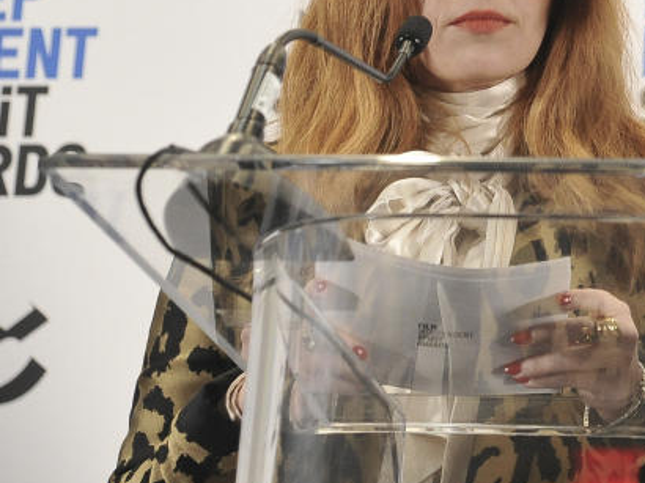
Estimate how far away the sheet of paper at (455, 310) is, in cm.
303.4
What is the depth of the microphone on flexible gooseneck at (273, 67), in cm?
312.8
